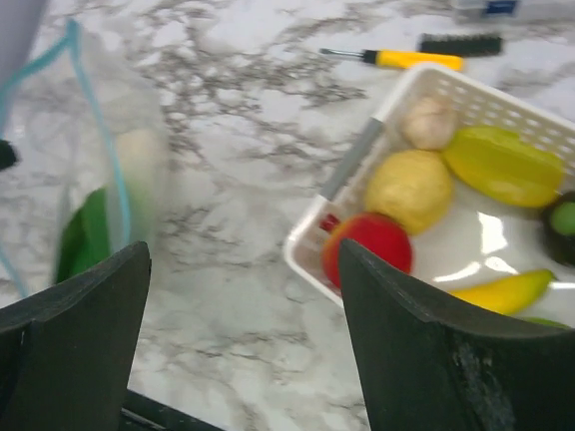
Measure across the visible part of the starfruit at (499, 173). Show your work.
True span: about 5.5 cm
Edges: (487, 195), (519, 138)
Span in the image = sqrt((519 - 487)^2 + (195 - 138)^2) = 65 px
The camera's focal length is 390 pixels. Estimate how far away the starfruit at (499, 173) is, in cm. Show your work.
Distance = focal length * true span / span in the image = 390 * 5.5 / 65 = 33.0 cm
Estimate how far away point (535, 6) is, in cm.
35.6
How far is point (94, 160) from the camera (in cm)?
54.2
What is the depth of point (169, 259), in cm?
46.8
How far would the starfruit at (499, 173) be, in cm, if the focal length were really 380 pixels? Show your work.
Distance = focal length * true span / span in the image = 380 * 5.5 / 65 = 32.2 cm
